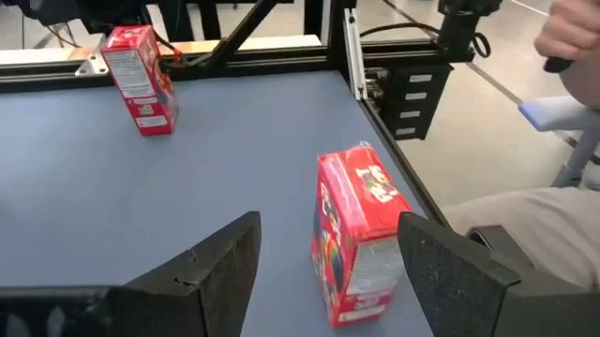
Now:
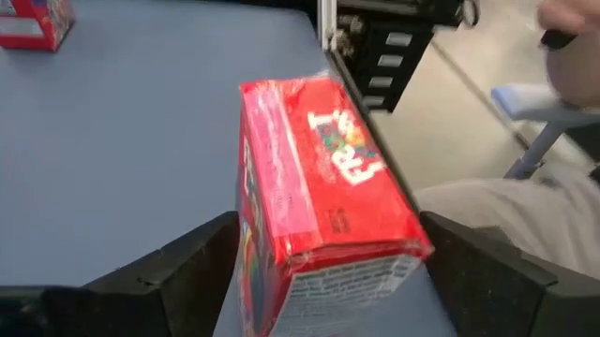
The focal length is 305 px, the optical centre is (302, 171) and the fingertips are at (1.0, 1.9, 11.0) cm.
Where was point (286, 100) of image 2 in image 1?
[343, 162]
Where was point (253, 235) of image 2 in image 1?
[332, 236]
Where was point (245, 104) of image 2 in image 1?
[322, 166]
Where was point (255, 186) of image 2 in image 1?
[333, 208]
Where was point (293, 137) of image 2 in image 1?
[350, 181]
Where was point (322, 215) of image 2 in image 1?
[369, 217]
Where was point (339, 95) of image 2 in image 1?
[371, 157]
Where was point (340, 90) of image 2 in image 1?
[371, 152]
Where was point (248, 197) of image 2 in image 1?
[327, 215]
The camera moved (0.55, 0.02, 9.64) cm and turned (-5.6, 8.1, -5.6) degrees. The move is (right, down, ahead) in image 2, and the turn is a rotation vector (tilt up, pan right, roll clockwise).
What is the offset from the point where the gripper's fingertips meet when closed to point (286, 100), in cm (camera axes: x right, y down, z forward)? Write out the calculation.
Match in image 1: (343, 162)
Lens distortion: small
Without the rotation = (343, 162) rotated by (5.6, -8.1, 5.6) degrees = (302, 134)
Disparity in y = 134 − 100 = 34 px
Pixels from centre = 134 − 171 = -37 px
Depth = (focal length × move down − pixels from centre × move ahead) / disparity = (305 × 0.02 − (-37) × 9.64) / 34 = (6.1 − (-356.68)) / 34 = 362.78 / 34 = 10.7 cm
Right of the camera = (x − centre x) × depth / focal length = (286 − 302) × 10.7 / 305 = -0.6 cm
Down from the camera = (y − centre y) × depth / focal length = (100 − 171) × 10.7 / 305 = -2.5 cm
From the fingertips = (right, down, depth) − fingertips = (-0.6, -2.5, 10.7) − (1.0, 1.9, 11.0) = (-1.6, -4.4, -0.3) cm
Is that point where the fingertips would close? no
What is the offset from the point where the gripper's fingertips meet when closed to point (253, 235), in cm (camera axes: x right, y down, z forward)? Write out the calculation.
Match in image 1: (332, 236)
Lens distortion: small
Without the rotation = (332, 236) rotated by (5.6, -8.1, 5.6) degrees = (284, 206)
Disparity in x = 284 − 253 = 31 px
Pixels from centre = 284 − 302 = -18 px
Depth = (focal length × move right − pixels from centre × move ahead) / disparity = (305 × 0.55 − (-18) × 9.64) / 31 = (167.75 − (-173.52)) / 31 = 341.27 / 31 = 11.0 cm
Right of the camera = (x − centre x) × depth / focal length = (253 − 302) × 11.0 / 305 = -1.8 cm
Down from the camera = (y − centre y) × depth / focal length = (235 − 171) × 11.0 / 305 = 2.3 cm
From the fingertips = (right, down, depth) − fingertips = (-1.8, 2.3, 11.0) − (1.0, 1.9, 11.0) = (-2.8, 0.4, 0.0) cm
Is that point where the fingertips would close? maybe
